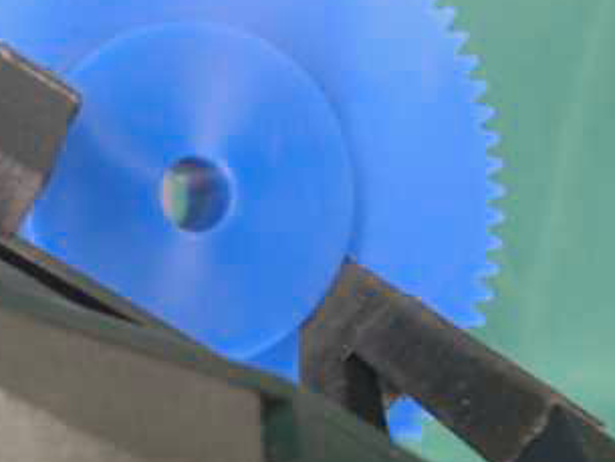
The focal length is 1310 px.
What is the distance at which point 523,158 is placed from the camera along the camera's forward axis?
306 millimetres

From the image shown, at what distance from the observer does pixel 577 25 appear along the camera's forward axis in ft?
1.002

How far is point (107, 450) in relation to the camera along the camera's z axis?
0.087 meters

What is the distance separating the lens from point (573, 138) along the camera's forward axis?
307 millimetres

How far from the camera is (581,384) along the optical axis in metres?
0.313

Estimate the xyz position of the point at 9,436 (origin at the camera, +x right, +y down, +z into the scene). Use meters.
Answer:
(-0.020, 0.014, 0.087)

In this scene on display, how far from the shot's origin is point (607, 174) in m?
0.310

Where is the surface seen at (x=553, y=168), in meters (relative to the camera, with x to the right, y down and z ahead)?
(0.056, -0.014, 0.307)

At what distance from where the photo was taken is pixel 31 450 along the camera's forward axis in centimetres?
8.7

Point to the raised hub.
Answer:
(192, 182)

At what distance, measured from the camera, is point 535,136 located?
306 mm
